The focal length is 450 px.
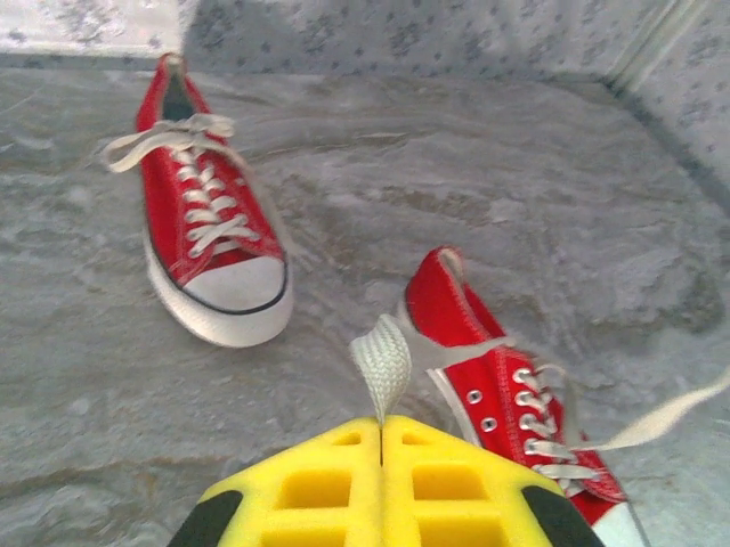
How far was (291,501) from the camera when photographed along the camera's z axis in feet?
0.232

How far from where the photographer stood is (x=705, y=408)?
394 millimetres

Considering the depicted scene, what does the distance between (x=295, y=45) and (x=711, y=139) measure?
0.625 metres

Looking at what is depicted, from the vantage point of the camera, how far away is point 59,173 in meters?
0.355

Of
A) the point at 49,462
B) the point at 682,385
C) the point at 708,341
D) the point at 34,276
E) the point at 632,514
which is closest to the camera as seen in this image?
the point at 49,462

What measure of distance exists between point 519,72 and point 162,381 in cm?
65.2

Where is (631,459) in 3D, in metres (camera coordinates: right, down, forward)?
(0.203, 0.145, 0.345)

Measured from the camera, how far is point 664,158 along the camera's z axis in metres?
0.639

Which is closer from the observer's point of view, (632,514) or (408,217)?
(632,514)

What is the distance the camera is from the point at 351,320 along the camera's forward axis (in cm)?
35.1

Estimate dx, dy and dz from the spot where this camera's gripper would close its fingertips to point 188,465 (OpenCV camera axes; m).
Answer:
(-0.110, 0.079, 0.171)

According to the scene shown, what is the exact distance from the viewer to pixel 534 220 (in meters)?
0.480

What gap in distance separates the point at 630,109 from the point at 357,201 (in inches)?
23.38

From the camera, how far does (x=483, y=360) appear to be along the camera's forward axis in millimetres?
298

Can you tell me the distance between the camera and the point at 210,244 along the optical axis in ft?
1.008

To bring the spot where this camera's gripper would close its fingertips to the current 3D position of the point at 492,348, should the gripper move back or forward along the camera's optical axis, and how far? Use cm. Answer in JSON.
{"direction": "forward", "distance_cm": 20.4}

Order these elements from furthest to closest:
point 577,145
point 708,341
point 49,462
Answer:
point 577,145
point 708,341
point 49,462

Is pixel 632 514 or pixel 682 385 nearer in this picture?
pixel 632 514

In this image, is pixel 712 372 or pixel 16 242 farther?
pixel 712 372

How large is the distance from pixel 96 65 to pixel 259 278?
32.0 centimetres

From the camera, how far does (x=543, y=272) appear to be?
17.21 inches

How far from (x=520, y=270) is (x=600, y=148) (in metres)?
0.295

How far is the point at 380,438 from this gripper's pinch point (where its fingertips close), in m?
0.015

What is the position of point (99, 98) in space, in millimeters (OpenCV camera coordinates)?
(-253, -164, 413)

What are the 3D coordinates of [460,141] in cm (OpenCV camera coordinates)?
(10.6, -15.6, 52.7)

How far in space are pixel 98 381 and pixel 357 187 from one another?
10.64 inches

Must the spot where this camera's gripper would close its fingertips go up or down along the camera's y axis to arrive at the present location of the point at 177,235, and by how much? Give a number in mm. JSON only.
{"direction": "up", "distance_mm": 62}
